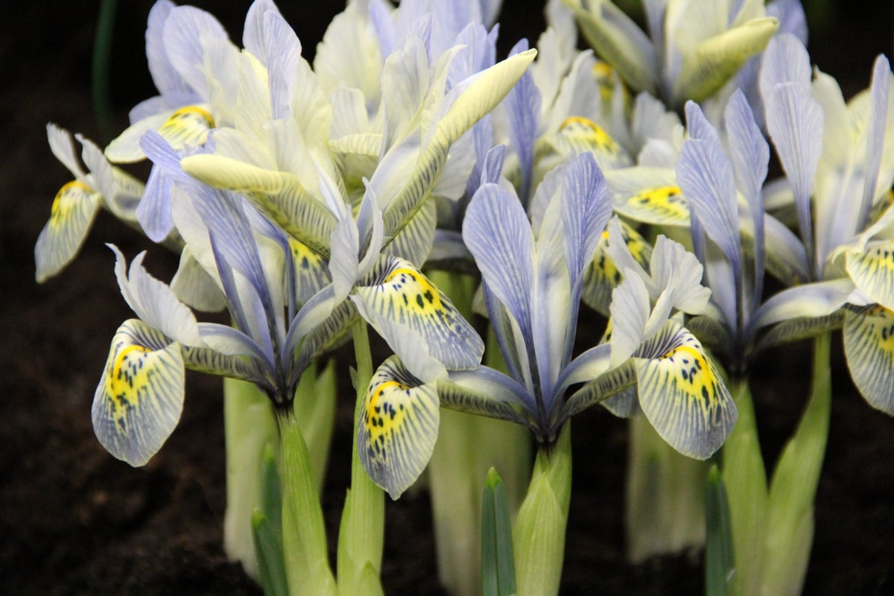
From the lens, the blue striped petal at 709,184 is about 10.0 inches away.
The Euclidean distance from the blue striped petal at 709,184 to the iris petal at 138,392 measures 4.3 inches.
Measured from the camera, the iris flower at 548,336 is 9.7 inches away.
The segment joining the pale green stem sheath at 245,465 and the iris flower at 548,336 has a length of 3.3 inches.
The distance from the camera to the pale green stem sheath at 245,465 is 11.7 inches.
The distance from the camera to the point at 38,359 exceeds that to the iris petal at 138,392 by 6.1 inches.
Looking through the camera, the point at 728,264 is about 10.7 inches away.
